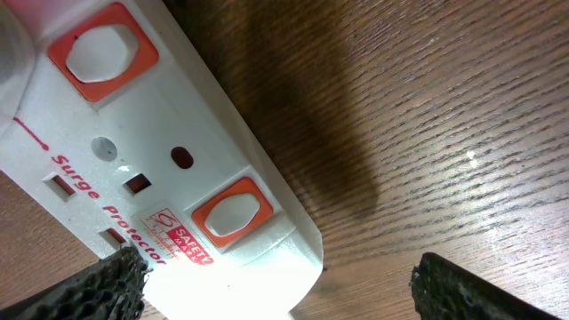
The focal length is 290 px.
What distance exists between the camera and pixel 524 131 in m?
0.094

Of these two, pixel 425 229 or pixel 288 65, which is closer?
pixel 288 65

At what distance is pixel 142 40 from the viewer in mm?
70

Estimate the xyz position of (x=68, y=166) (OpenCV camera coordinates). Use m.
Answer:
(-0.061, 0.002, 0.082)

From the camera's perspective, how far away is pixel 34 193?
0.289 feet

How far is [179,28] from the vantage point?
3.25 inches

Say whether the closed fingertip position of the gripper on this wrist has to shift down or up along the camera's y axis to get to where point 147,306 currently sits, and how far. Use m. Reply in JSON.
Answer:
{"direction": "down", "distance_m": 0.041}

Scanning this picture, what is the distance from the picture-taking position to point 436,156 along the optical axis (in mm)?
100

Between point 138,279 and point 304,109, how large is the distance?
7.7 cm

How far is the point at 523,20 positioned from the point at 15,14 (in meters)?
0.127

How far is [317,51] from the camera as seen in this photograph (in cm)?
8.7

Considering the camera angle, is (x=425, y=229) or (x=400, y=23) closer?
(x=400, y=23)

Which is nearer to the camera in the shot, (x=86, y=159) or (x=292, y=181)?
(x=86, y=159)

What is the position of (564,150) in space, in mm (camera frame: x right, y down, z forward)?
(95, -3, 96)

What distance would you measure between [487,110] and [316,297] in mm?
105

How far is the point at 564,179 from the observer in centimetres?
10.1

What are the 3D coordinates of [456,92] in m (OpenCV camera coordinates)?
(0.055, -0.021, 0.090)

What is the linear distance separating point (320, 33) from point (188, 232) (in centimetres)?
7.3

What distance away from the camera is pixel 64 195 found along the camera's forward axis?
0.088 metres

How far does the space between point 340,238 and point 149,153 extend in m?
0.081

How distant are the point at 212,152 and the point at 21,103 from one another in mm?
50

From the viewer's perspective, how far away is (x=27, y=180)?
0.282ft

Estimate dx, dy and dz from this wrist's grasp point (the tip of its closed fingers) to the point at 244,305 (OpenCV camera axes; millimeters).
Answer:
(-13, 17, 7)

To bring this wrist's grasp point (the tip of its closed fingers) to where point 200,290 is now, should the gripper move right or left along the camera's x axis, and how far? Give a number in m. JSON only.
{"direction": "left", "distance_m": 0.028}

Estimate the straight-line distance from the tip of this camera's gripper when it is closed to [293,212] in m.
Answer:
0.018
